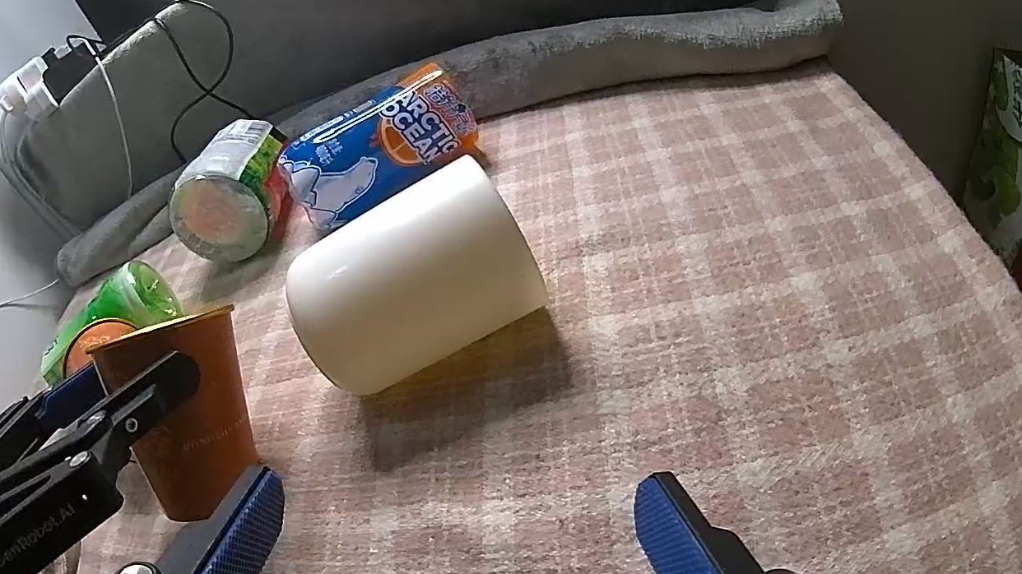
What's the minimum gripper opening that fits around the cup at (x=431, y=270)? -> Approximately 0.067 metres.
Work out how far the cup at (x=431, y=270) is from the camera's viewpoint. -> Around 0.185 metres.
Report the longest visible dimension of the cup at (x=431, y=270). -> 0.094 metres end to end.
